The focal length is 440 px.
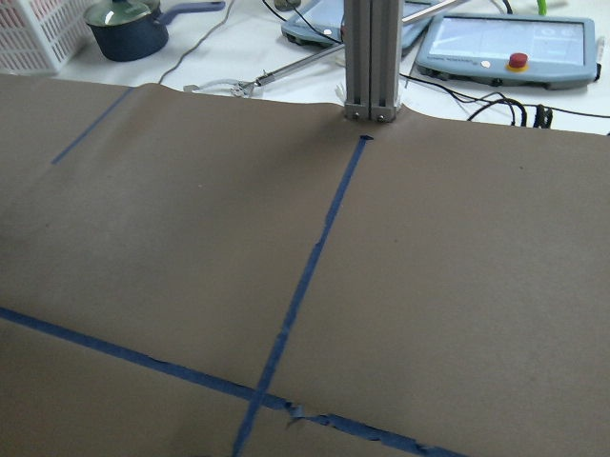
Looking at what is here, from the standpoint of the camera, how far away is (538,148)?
0.513 m

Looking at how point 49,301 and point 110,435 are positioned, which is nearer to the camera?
point 110,435

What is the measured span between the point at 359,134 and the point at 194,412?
37.5 cm

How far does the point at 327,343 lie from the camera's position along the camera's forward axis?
0.382m

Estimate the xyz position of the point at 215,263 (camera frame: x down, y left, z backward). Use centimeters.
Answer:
(3.7, 9.3, -45.4)

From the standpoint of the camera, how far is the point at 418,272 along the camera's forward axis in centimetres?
41.9

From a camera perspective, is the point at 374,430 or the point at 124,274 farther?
the point at 124,274

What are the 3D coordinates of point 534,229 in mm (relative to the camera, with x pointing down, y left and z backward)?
(3, -226, -437)

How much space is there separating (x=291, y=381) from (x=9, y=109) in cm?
66.8

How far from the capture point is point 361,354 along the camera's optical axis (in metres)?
0.372

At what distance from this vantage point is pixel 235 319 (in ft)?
1.338

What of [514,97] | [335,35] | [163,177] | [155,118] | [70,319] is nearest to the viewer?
[70,319]

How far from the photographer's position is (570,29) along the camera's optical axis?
81.9 centimetres

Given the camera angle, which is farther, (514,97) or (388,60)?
(514,97)

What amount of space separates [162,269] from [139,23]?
2.364 ft

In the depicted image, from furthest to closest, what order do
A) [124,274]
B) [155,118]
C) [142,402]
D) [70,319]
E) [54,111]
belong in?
[54,111] → [155,118] → [124,274] → [70,319] → [142,402]

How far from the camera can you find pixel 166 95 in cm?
68.4

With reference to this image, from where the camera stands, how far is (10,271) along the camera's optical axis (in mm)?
479

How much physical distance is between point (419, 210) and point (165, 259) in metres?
0.275

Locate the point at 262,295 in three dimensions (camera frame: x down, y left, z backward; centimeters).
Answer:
(6.6, 4.2, -42.2)

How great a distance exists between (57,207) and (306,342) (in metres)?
0.366

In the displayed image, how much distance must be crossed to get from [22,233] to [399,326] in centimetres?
44.3

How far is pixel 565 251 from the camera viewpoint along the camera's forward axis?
1.366ft
